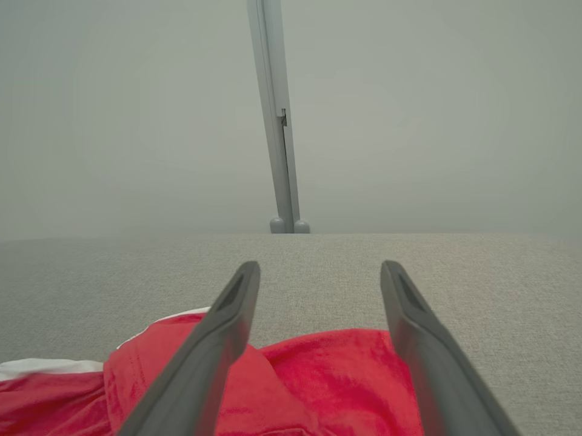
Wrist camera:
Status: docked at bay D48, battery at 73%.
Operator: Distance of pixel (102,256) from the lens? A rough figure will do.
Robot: 449 mm
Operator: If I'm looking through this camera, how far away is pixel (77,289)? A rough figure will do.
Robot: 371 mm
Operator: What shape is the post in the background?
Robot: Long, thin and straight.
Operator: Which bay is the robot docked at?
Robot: The robot is docked at bay D48.
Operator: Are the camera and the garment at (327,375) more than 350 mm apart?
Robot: no
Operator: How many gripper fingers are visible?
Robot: There are two gripper fingers visible.
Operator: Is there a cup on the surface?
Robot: No, there's no cup.
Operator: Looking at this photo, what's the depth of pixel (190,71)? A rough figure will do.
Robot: 664 mm
